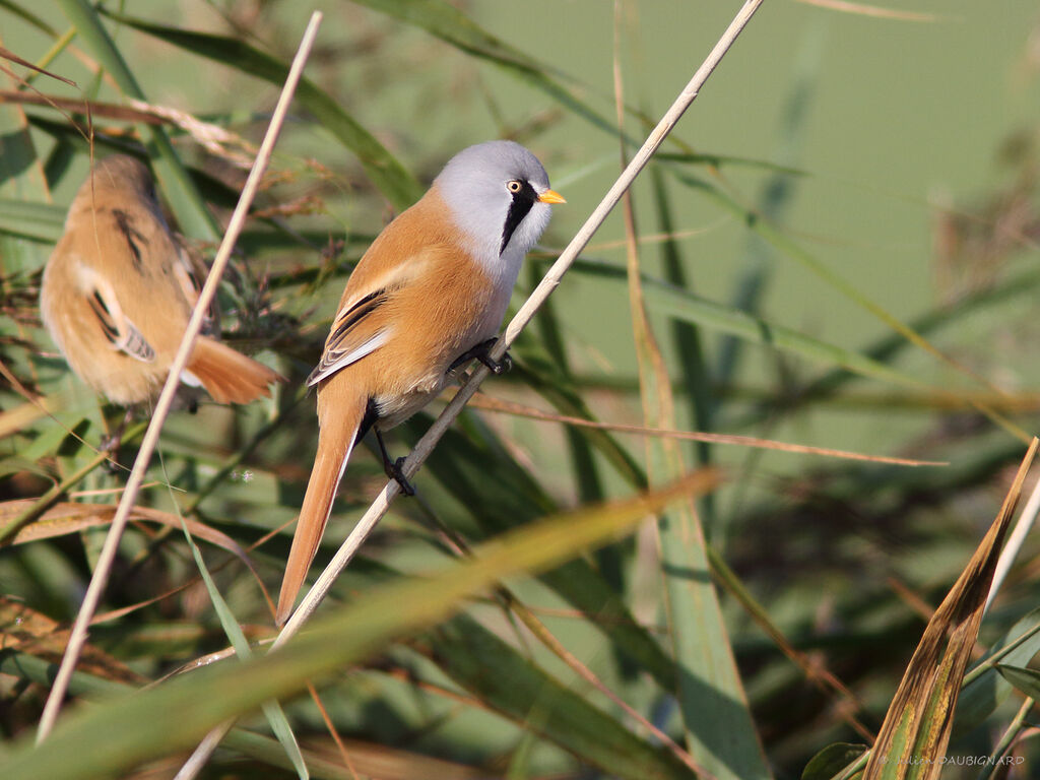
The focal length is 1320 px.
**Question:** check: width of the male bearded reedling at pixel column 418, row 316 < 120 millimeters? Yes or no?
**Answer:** yes

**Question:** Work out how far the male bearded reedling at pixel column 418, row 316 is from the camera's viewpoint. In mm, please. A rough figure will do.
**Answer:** 413 millimeters

